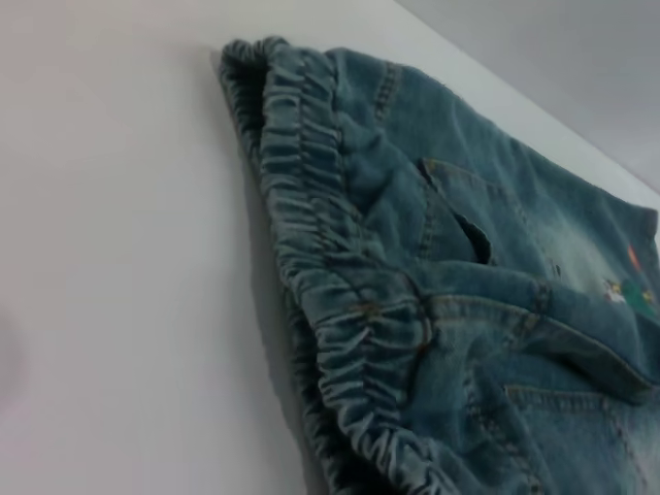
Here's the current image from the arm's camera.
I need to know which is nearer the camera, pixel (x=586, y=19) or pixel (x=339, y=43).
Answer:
pixel (x=339, y=43)
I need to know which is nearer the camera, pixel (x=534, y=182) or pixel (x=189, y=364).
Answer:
pixel (x=189, y=364)
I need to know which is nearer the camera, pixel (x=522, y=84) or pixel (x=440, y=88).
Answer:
pixel (x=440, y=88)
